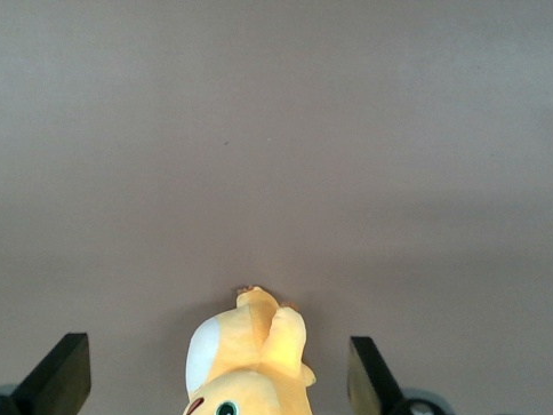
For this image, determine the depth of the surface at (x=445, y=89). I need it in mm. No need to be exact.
517 millimetres.
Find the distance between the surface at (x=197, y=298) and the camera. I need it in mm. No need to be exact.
549 millimetres.
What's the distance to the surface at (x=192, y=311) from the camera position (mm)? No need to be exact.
552 millimetres.
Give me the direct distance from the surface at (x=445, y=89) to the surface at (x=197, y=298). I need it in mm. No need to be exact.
377 millimetres.
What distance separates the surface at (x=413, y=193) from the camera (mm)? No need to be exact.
536 millimetres.
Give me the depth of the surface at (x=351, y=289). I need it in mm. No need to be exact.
554 millimetres.
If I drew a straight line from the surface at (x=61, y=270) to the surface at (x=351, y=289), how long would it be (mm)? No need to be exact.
349 millimetres.
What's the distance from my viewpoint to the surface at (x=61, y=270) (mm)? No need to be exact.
542 millimetres.
